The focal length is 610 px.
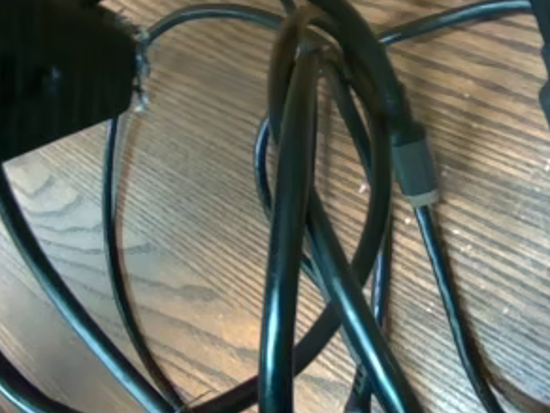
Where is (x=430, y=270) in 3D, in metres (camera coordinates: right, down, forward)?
(0.050, 0.021, 0.196)

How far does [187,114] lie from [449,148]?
123 millimetres

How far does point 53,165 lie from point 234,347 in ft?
0.535

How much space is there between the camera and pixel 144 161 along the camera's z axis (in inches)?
11.46

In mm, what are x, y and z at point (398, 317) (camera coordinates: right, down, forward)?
(42, 37, 205)

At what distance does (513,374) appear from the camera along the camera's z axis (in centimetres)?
18.0

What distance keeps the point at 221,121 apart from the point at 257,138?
0.022 m

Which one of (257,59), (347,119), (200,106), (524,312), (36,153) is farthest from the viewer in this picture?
(36,153)

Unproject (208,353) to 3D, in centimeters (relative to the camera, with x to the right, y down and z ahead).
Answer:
(-3.0, 6.5, 27.0)

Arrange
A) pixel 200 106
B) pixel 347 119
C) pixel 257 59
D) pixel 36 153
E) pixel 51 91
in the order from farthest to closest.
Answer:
pixel 36 153
pixel 200 106
pixel 257 59
pixel 347 119
pixel 51 91

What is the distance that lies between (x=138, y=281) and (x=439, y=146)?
17.1cm

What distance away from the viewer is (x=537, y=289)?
0.174 m

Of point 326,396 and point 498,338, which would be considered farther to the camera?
point 326,396

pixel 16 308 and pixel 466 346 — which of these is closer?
pixel 466 346

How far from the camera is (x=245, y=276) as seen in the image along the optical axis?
251mm

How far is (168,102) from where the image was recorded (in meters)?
0.275

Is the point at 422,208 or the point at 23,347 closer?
the point at 422,208

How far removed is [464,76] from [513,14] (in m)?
0.021

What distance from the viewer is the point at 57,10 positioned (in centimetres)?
9.7

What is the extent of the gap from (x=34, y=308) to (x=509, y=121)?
30.7 cm

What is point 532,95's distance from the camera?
0.563ft

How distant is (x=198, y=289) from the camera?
0.891ft

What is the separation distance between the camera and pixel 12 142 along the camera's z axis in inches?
4.10
